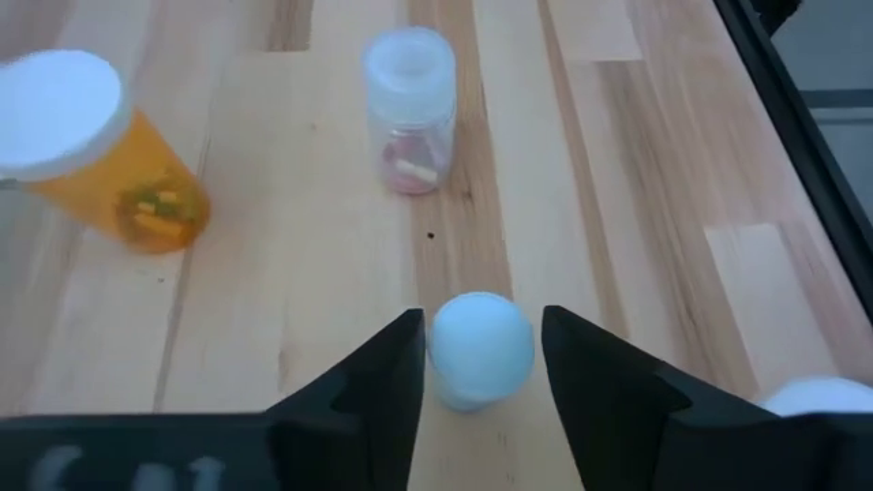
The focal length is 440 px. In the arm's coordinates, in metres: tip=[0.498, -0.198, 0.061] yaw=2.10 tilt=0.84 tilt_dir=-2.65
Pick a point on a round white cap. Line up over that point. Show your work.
Round white cap: at (480, 345)
Spot straight below the gripper: (481, 327)
Offset right in the image ≈ -0.001 m
Offset up in the image ≈ -0.006 m
Image right, in the arm's axes = (cos(yaw), sin(yaw)) = (cos(2.10), sin(2.10)) = (-0.505, 0.863)
Image up, in the arm's axes = (-sin(yaw), cos(yaw)) = (-0.863, -0.505)
Move = offset right × image right + offset up × image up = -0.001 × (-0.505, 0.863) + (-0.006) × (-0.863, -0.505) = (0.006, 0.002) m
Target = tip + move = (0.498, -0.198) + (0.006, 0.002) = (0.504, -0.196) m
Distance to move = √(0.006² + 0.002²) = 0.006 m
Lined up to begin with (within 0.02 m)? 0.006 < 0.02, so yes
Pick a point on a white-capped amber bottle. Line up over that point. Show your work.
White-capped amber bottle: at (86, 154)
Spot straight below the gripper: (481, 327)
Offset right in the image ≈ -0.112 m
Offset up in the image ≈ 0.050 m
Image right, in the arm's axes = (cos(yaw), sin(yaw)) = (cos(2.10), sin(2.10)) = (-0.505, 0.863)
Image up, in the arm's axes = (-sin(yaw), cos(yaw)) = (-0.863, -0.505)
Move = offset right × image right + offset up × image up = -0.112 × (-0.505, 0.863) + 0.050 × (-0.863, -0.505) = (0.013, -0.122) m
Target = tip + move = (0.498, -0.198) + (0.013, -0.122) = (0.511, -0.320) m
Distance to move = √(0.013² + (-0.122)²) = 0.123 m
Lined up to begin with (within 0.02 m)? 0.123 ≥ 0.02, so no
